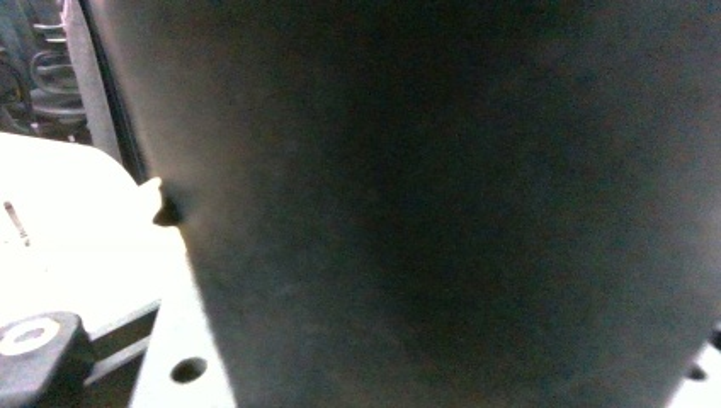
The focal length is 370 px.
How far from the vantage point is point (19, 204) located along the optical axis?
0.303 m

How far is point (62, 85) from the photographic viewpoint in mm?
1492

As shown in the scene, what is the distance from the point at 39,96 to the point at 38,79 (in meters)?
0.070

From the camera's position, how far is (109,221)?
0.925 feet

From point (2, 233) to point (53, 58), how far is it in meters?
1.552

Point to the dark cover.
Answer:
(425, 204)

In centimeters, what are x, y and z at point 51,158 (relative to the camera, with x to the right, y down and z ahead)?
(-22.5, -3.3, 26.7)

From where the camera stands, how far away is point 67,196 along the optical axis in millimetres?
283

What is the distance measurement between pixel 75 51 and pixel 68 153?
51.17 inches

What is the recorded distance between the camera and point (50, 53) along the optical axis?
1408mm

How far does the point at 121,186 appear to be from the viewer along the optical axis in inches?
10.18

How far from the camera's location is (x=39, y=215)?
306 mm

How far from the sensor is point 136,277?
0.309 meters

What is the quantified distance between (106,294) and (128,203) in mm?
126

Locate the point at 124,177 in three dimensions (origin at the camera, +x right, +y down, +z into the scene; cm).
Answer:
(-16.3, -1.8, 25.4)
